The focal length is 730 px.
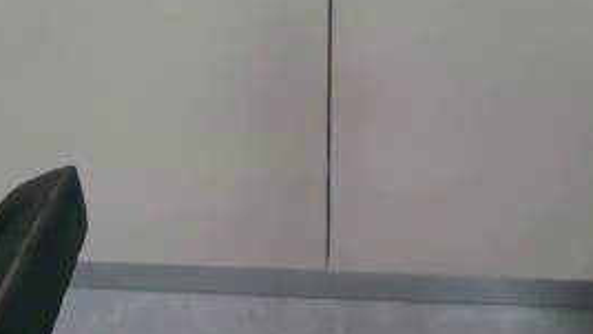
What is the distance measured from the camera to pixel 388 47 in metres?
0.674

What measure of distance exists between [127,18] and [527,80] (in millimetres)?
377

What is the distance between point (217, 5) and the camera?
2.153 feet

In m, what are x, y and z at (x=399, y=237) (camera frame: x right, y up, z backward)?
(0.120, -0.083, -0.845)

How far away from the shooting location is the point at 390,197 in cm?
80.4

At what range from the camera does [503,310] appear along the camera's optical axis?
0.993m

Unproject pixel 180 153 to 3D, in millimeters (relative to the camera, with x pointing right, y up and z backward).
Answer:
(-124, 14, -775)

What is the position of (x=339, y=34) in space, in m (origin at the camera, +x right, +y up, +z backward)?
(0.039, 0.120, -0.668)

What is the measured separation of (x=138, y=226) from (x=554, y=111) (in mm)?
478

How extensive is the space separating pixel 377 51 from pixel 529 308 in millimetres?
506

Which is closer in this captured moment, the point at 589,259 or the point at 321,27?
the point at 321,27

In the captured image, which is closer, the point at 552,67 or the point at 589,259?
the point at 552,67

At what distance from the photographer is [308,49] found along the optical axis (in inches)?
26.81

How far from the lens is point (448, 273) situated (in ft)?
2.889

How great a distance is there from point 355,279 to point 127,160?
1.226 ft

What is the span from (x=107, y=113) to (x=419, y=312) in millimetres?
511

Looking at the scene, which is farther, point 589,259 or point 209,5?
point 589,259

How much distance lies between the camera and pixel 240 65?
69.6cm

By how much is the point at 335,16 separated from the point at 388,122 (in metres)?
0.132

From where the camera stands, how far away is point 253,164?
2.559 ft

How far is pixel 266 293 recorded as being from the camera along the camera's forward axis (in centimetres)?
101.6
